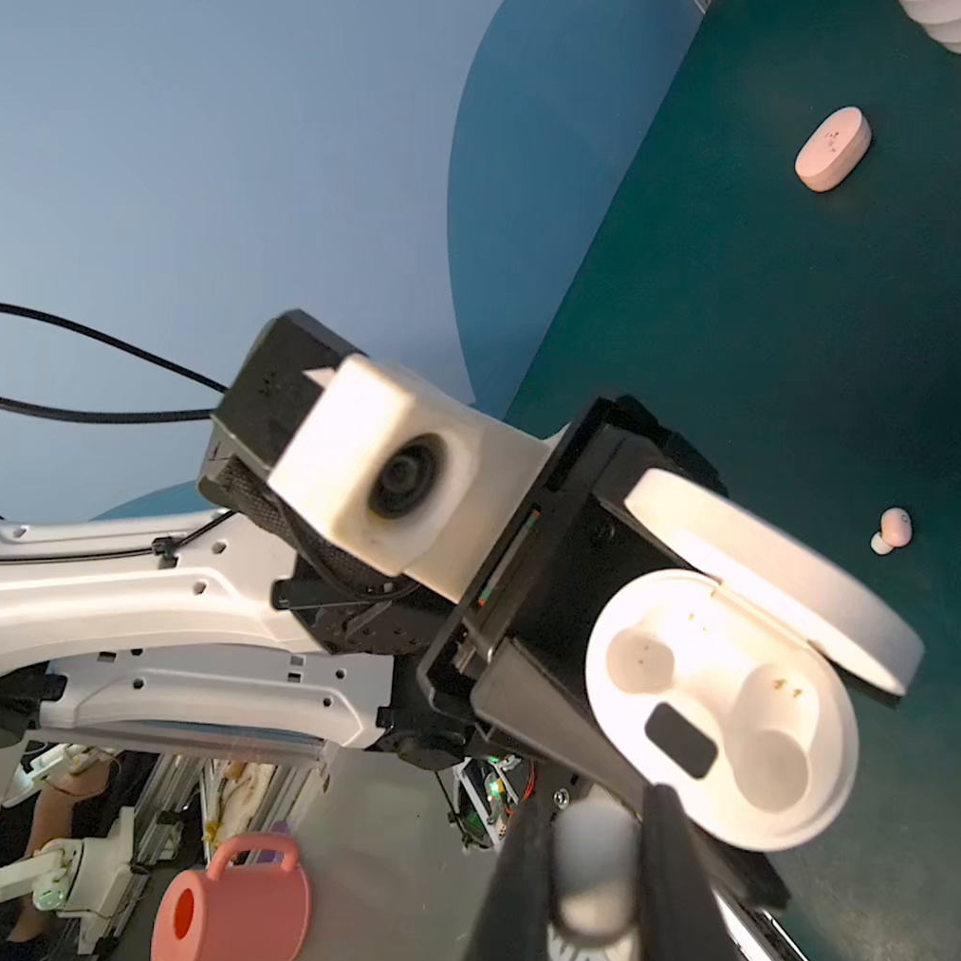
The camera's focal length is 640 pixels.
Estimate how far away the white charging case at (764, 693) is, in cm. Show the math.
True span ≈ 5.6 cm
Edges: (607, 604), (857, 746)
Apparent span = √((857 − 607)² + (746 − 604)²) = 288 px
Depth = focal length × true span / apparent span = 640 × 5.6 / 288 = 12.4 cm
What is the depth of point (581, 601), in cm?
17.5
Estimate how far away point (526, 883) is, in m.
0.076
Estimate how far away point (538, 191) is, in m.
0.754
